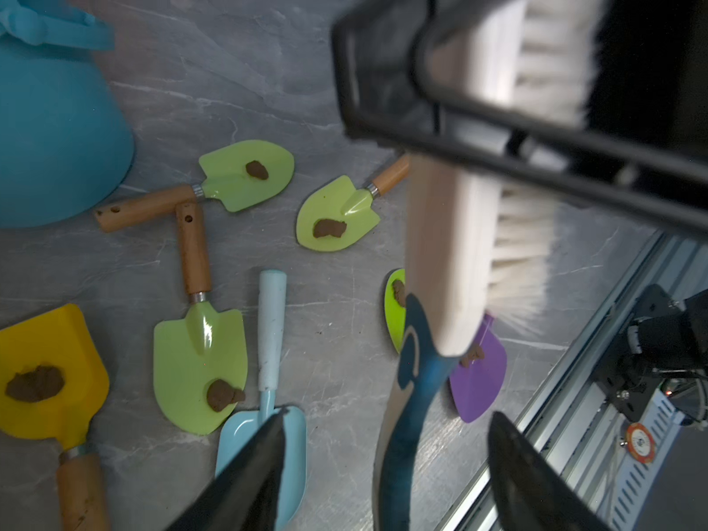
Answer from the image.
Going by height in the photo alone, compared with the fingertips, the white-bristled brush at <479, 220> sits higher.
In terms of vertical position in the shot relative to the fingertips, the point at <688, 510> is further down.
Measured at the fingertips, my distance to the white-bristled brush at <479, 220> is 71 mm.
